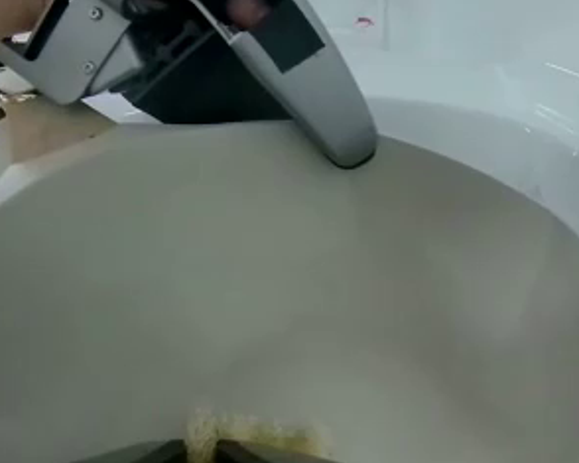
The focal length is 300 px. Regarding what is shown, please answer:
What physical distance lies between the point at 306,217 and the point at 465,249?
0.273 ft

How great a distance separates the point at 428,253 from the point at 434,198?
0.03 meters

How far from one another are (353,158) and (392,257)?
53 mm

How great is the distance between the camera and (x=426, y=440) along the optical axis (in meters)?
0.12

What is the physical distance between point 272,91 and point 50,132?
9.7 cm

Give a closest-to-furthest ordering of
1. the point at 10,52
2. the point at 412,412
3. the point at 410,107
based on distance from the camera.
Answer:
the point at 10,52
the point at 412,412
the point at 410,107

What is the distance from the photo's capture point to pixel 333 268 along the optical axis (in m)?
0.15

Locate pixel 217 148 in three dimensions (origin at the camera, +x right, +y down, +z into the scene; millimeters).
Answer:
(-30, -37, 130)

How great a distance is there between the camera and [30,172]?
0.09 metres

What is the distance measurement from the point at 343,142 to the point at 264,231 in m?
0.05

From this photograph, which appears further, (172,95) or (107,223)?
(172,95)

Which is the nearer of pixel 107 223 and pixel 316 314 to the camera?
pixel 107 223

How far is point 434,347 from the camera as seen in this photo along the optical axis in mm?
148

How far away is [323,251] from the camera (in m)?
0.15

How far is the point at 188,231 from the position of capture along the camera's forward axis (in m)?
0.13

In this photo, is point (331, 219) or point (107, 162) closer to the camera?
point (107, 162)

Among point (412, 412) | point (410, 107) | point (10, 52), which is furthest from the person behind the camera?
point (410, 107)

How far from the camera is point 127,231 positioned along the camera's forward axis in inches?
4.34

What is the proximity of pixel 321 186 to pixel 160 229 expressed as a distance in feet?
0.26

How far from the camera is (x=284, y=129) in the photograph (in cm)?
14.1

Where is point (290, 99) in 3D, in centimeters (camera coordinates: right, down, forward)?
(0.2, -5.3, 12.1)

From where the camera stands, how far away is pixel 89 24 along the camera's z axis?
9.6 centimetres

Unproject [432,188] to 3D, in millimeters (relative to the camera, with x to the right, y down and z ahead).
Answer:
(71, -23, 152)
